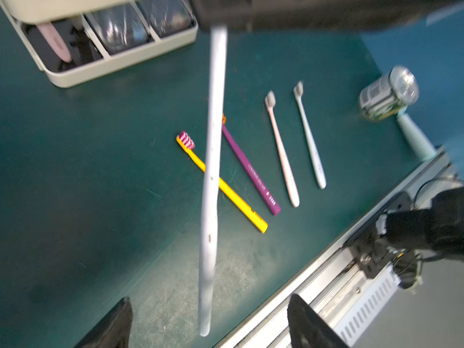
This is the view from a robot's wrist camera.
The left/right displacement of the toothbrush holder @ (121, 60) relative to the tool tip is 0.115 m left.
The along-axis distance from the fingertips to the toothbrush holder @ (121, 60) works out to 0.238 m.
Viewed through the wrist-mounted camera, the toothbrush holder @ (121, 60) is displaced vertically from the gripper's boresight by 0.113 m up.
